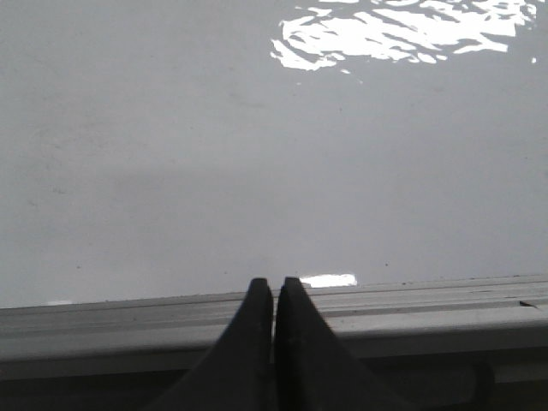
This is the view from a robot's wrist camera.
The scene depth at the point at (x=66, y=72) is 192mm.
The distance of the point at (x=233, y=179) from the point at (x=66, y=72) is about 89mm.
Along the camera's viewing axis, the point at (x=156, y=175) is 186mm out.
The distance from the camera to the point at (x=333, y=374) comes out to 71mm.
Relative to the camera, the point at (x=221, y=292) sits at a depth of 174mm.
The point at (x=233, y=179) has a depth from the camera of 189mm.
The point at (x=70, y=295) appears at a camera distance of 170mm.
